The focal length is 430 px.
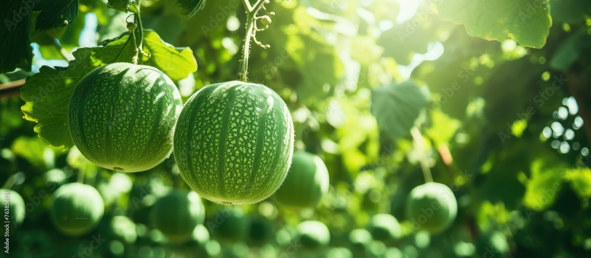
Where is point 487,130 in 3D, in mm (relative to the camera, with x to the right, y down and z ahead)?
(1808, 11, 4059)

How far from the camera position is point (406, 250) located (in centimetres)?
849

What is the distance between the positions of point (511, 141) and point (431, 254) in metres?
4.95

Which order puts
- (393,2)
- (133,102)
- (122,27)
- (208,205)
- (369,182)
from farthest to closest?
(369,182) → (208,205) → (393,2) → (122,27) → (133,102)

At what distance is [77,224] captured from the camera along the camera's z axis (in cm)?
294

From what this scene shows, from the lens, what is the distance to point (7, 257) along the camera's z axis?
4.86 metres

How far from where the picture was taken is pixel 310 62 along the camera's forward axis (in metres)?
3.35

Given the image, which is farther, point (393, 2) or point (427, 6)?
point (393, 2)

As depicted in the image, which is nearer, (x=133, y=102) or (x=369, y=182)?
(x=133, y=102)

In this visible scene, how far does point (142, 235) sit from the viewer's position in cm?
668

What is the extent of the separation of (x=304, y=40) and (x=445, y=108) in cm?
162

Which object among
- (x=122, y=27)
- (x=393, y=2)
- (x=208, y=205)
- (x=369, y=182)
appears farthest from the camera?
(x=369, y=182)

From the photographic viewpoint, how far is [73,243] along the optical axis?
541 cm

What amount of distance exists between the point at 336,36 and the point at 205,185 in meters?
2.52

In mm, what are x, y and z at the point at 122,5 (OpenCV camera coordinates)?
(-602, -432, 1500)

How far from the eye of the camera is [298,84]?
3.38 metres

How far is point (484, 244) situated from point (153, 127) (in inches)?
188

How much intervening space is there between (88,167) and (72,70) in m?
2.71

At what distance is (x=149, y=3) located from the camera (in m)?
3.11

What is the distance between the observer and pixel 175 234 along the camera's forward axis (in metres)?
3.33

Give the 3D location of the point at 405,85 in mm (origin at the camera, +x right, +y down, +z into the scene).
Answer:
(799, -317, 3121)

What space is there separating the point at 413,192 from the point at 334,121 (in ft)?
3.28
